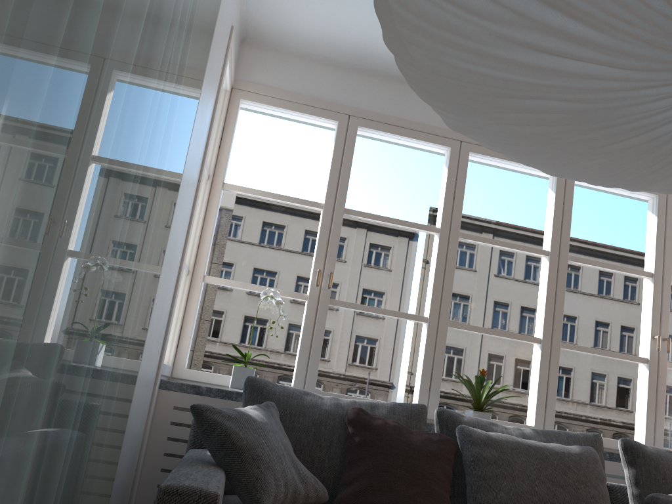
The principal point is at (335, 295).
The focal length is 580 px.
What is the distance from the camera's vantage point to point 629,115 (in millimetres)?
1129

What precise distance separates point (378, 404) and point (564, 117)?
1646 millimetres

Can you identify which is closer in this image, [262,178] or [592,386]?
[262,178]

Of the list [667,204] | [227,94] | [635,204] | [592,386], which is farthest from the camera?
[592,386]

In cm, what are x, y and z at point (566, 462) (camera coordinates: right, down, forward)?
(96, 70, 243)

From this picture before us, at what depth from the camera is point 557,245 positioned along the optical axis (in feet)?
11.4

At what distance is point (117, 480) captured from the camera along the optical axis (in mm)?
2029

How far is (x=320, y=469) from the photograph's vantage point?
2292 mm

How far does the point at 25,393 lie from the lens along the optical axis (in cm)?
99

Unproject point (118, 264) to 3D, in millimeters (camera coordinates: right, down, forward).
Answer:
(-550, -80, 1467)

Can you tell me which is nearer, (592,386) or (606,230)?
(606,230)

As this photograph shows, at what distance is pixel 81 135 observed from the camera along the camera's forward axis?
1023mm

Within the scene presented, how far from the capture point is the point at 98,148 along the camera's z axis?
1.14 metres

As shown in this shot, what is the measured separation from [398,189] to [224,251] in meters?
34.4

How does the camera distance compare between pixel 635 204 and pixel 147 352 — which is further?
pixel 635 204

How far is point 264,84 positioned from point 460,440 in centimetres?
223

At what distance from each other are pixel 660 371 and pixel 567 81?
294 cm

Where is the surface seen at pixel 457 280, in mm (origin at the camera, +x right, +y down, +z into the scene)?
(11281, -1407, 54068)

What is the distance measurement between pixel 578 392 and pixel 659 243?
49.0 metres

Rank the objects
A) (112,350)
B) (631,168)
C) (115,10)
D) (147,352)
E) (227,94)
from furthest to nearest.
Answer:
1. (227,94)
2. (147,352)
3. (112,350)
4. (631,168)
5. (115,10)

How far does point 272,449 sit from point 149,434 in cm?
87

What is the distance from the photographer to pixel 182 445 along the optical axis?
263 cm

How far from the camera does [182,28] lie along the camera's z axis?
1696 millimetres
